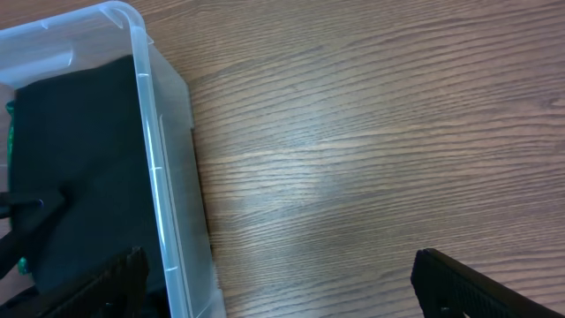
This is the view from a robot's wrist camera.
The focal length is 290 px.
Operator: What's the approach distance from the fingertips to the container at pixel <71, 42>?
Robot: 0.227 metres along the approach axis.
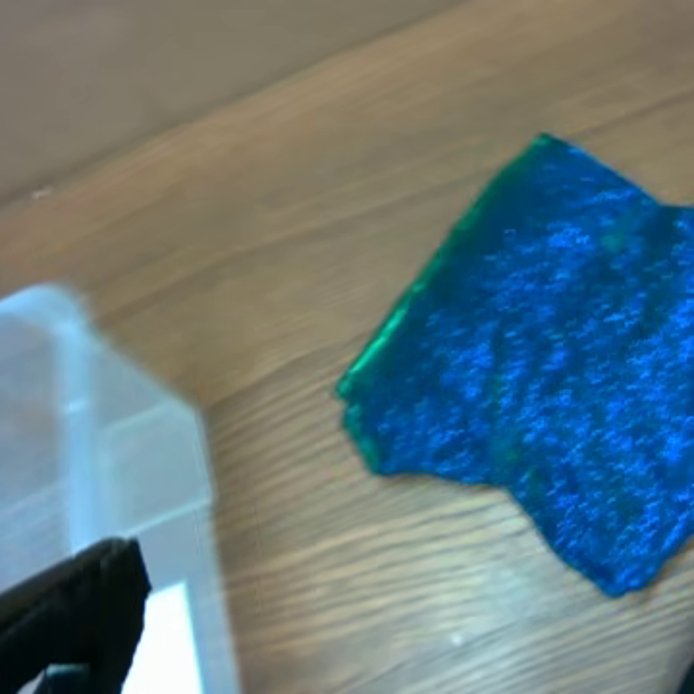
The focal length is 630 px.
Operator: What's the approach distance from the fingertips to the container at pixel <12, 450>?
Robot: 0.257 metres along the approach axis.
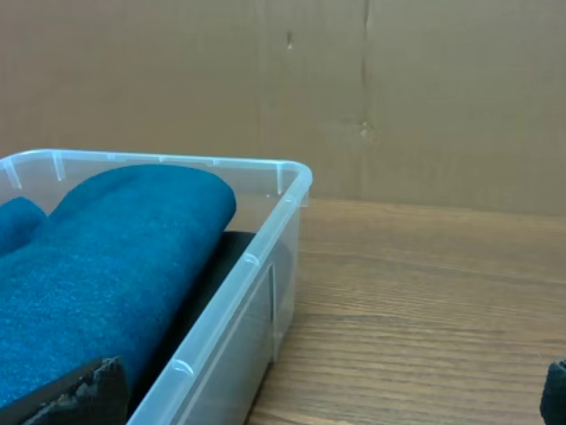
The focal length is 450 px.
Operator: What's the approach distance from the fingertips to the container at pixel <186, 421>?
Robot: 0.054 metres along the approach axis.
